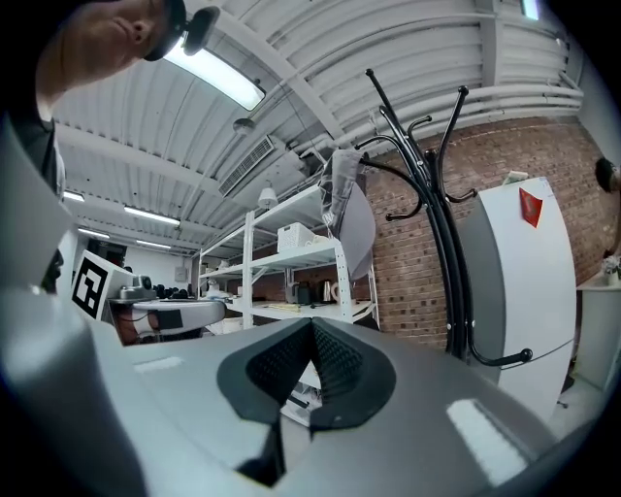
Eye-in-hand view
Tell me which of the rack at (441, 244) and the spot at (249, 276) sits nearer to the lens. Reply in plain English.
The closer one is the rack at (441, 244).
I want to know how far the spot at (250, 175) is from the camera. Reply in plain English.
Approximately 1.70 m.
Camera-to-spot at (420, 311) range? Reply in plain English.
Around 0.95 m.
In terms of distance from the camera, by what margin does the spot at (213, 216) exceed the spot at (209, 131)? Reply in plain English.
Roughly 1.93 m.
